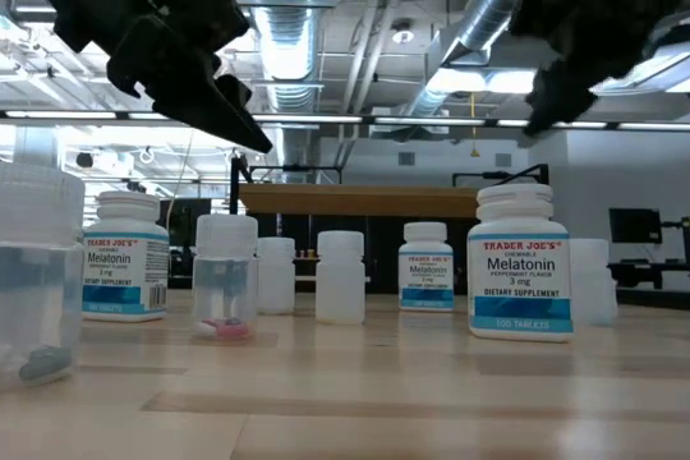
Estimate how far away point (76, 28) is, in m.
0.38
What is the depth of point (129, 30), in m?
0.28
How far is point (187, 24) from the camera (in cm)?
34.8
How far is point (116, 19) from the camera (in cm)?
35.7
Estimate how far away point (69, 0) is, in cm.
38.7
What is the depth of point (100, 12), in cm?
36.0
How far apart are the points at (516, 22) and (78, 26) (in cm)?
40.5
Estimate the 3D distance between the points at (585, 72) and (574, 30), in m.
0.03
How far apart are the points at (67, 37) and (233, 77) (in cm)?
15.3
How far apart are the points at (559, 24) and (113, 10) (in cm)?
39.6
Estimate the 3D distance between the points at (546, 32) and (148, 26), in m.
0.35
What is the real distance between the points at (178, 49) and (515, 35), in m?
0.32
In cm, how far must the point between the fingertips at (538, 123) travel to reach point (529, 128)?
1.8
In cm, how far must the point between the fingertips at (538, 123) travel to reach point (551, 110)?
2.2
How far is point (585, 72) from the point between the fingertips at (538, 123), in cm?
4.8
